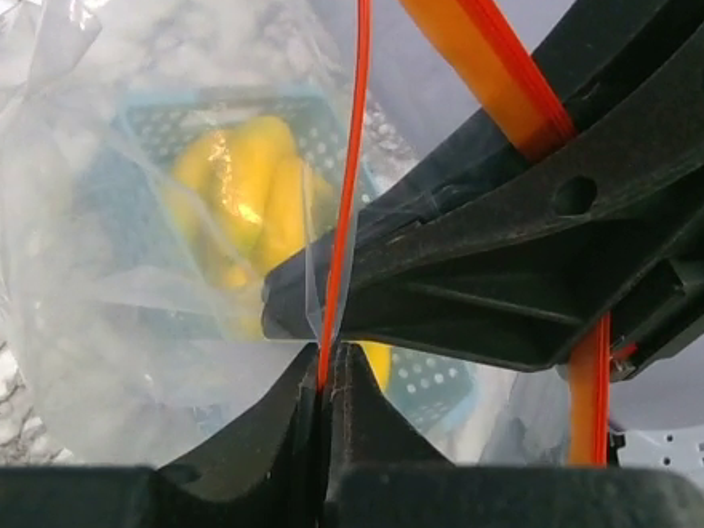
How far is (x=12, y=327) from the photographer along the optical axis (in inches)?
14.63

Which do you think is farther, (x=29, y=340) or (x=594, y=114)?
(x=29, y=340)

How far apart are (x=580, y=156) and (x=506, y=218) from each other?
0.02 meters

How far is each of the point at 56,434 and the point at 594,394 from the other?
1.036 ft

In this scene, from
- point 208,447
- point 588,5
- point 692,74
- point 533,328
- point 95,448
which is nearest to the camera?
point 208,447

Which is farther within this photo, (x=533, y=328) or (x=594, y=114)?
(x=533, y=328)

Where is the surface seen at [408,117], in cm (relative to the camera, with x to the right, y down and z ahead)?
(6.9, -17.7, 76.6)

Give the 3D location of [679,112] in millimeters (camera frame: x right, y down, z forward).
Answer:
(60, -28, 114)

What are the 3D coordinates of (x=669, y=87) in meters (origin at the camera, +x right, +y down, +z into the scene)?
(0.059, -0.033, 0.116)

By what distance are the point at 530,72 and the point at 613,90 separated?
0.02 metres

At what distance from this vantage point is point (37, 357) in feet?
1.24

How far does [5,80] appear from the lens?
43.1 centimetres

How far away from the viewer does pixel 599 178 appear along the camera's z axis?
124 millimetres

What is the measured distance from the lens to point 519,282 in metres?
0.16

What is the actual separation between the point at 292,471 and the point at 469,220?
7.8 centimetres

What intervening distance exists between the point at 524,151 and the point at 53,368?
1.105 feet

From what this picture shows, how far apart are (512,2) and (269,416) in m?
0.68

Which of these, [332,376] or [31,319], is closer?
[332,376]

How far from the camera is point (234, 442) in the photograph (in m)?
0.09

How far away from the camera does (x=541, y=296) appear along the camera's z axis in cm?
15.6

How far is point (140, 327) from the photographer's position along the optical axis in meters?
0.40

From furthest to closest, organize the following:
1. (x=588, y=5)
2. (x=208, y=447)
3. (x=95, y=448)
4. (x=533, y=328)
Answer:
(x=95, y=448), (x=533, y=328), (x=588, y=5), (x=208, y=447)

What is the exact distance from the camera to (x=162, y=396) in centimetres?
37.5
